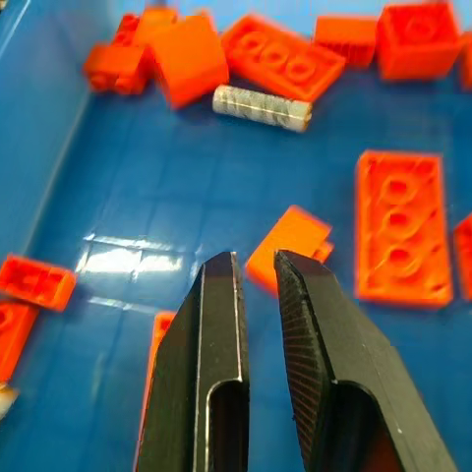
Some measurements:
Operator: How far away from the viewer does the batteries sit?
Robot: 19.9 cm
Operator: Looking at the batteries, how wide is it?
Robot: 1.4 cm
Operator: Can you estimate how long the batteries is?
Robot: 5.2 cm
